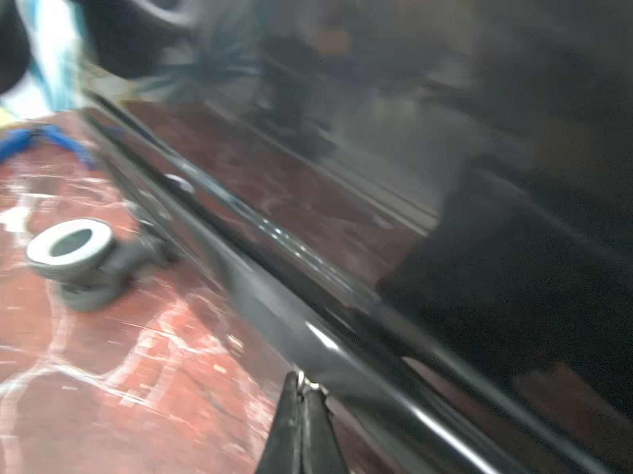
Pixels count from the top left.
Work out how far point <287, 366> is from the camera's viewpoint. Use mm.
205
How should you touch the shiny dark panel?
Gently, to avoid scratching it.
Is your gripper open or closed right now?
My gripper looks closed, with its finger tips together.
the depth at the spot at <68, 241> (mm)?
197
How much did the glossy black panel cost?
Can't tell from the photo.
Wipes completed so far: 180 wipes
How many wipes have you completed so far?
180 wipes
